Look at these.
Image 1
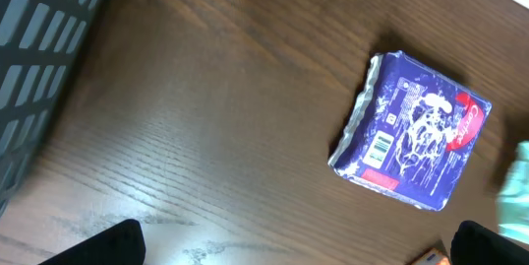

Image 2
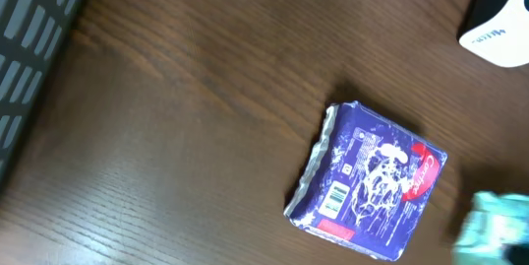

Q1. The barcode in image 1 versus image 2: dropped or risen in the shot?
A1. Risen

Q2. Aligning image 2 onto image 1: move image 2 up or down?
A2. Up

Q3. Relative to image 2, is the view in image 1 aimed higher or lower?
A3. Lower

